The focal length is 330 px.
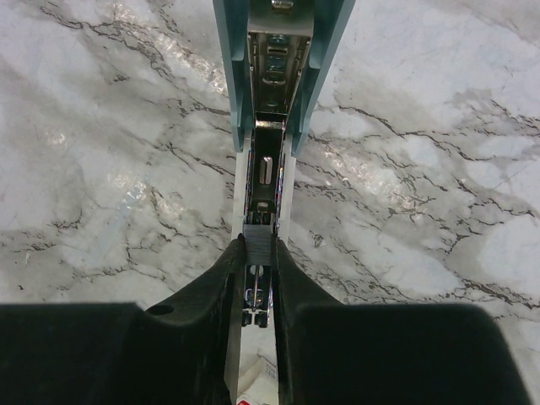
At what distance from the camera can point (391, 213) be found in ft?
0.591

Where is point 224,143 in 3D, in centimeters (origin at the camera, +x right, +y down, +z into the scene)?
(-2.5, -3.2, 17.2)

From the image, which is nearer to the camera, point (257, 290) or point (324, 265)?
point (257, 290)

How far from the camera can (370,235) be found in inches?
7.19

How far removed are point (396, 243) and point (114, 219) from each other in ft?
0.511

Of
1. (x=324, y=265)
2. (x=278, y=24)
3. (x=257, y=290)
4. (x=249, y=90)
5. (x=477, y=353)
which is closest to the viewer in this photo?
(x=477, y=353)

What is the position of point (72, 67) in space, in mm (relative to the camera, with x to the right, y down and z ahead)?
(-100, -69, 164)

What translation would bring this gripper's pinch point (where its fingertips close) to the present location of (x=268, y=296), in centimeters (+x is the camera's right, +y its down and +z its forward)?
(0.4, 2.4, 0.8)

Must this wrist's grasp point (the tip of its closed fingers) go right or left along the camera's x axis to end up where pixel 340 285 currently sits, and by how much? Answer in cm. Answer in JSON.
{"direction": "right", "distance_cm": 4.5}

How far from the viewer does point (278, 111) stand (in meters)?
0.123

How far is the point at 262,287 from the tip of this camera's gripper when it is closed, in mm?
21

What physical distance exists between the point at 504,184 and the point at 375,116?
0.081 meters

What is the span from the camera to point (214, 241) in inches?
7.20

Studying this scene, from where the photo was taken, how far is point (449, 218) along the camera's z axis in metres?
0.181

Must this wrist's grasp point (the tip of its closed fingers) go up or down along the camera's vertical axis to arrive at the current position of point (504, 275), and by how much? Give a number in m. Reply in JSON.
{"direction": "down", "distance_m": 0.021}

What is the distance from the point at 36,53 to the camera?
163 mm

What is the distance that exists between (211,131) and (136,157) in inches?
1.66

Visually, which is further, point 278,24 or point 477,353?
point 278,24

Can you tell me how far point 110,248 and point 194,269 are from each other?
48mm

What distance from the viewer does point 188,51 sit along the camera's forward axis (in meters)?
0.163

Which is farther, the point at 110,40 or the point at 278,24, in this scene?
the point at 110,40

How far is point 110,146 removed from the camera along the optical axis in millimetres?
172

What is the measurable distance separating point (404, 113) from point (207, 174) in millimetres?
107

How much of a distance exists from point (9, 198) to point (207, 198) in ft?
0.353

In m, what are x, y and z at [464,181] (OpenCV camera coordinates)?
(0.103, -0.012, 0.177)

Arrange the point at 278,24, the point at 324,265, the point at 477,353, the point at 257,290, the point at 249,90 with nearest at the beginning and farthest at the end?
the point at 477,353
the point at 278,24
the point at 249,90
the point at 257,290
the point at 324,265

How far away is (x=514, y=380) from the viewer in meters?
0.030
